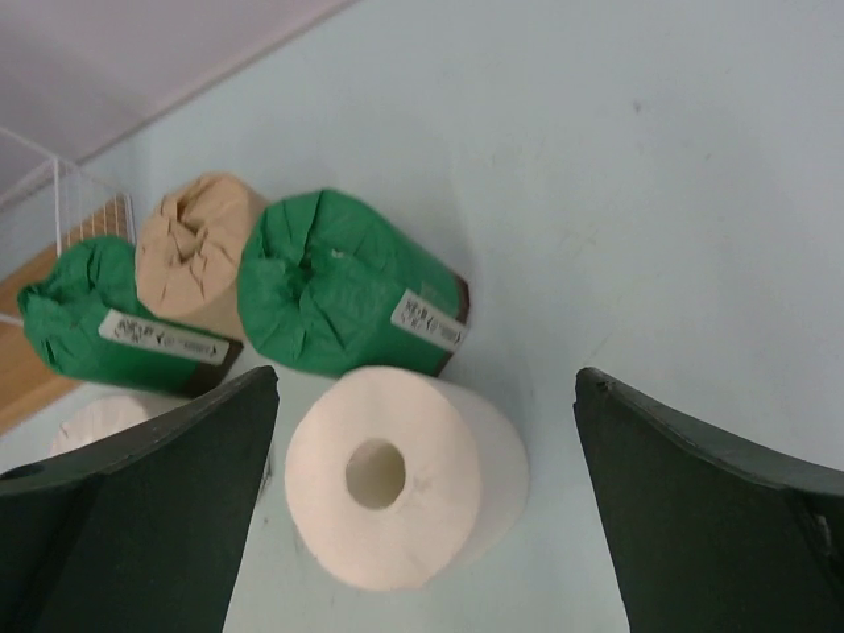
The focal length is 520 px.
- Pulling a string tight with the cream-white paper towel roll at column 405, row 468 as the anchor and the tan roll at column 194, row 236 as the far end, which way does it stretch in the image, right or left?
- left
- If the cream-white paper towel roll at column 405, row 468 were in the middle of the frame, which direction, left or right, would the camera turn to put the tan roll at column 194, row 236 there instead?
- left
